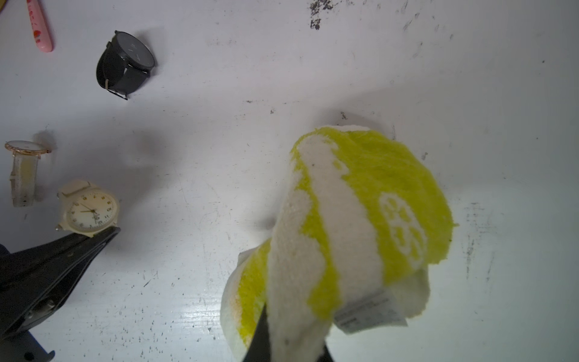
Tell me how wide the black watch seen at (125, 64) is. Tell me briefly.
6.0 cm
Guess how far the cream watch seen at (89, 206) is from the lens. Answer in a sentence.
It's roughly 14.8 cm from the lens.
